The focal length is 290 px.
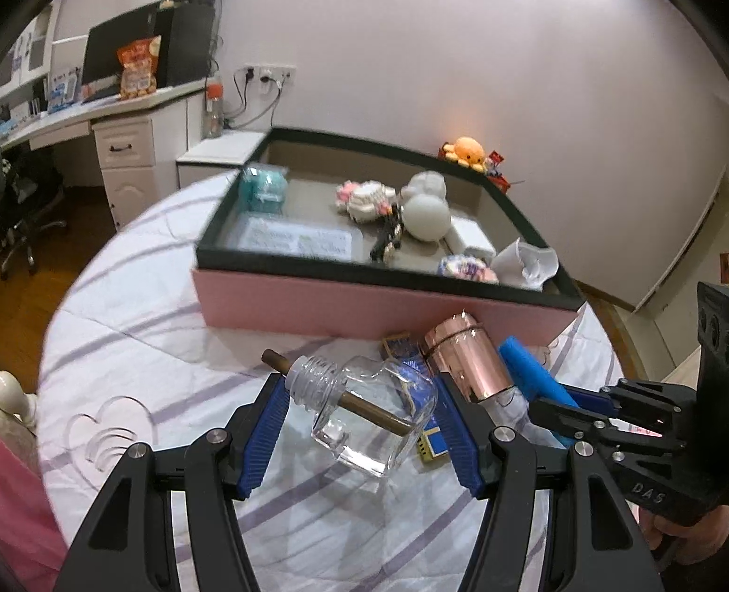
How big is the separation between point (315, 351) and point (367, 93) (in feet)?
4.281

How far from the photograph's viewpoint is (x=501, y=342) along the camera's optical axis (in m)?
0.209

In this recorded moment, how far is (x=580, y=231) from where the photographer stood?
155.2 centimetres

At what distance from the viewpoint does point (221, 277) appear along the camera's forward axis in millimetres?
134

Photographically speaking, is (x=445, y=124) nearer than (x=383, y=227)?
No

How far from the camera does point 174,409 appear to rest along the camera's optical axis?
0.118m

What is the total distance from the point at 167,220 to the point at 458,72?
4.449 ft

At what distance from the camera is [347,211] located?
11.00 inches

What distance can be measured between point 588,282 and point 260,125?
2566 millimetres

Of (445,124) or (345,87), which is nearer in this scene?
(345,87)

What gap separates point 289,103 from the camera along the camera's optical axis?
3.553 ft

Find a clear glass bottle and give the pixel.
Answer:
[378,417]

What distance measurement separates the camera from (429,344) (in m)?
0.171

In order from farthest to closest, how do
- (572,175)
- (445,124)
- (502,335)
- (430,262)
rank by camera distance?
(572,175)
(445,124)
(430,262)
(502,335)

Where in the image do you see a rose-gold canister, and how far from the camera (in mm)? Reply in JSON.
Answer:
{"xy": [467, 361], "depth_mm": 154}

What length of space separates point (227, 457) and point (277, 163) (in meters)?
0.314

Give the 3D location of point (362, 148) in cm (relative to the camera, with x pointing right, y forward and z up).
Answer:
(-0.2, 31.1, 17.5)

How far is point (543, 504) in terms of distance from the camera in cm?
12.3

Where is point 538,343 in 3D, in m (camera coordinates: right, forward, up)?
(0.155, 0.221, -0.041)
